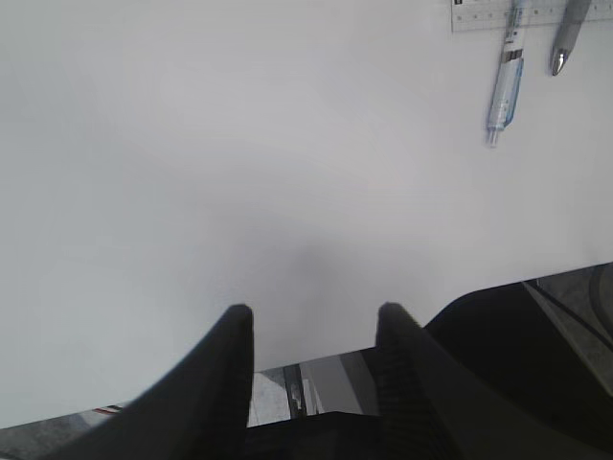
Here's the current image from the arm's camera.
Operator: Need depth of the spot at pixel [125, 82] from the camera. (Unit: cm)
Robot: About 26.2 cm
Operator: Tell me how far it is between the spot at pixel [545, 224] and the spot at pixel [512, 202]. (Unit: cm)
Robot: About 2.8 cm
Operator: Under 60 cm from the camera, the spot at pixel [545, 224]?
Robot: Yep
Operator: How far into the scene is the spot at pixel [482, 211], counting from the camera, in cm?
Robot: About 30.1 cm
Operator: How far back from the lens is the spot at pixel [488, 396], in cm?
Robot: About 7.8 cm
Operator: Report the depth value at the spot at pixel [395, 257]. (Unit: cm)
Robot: About 30.1 cm
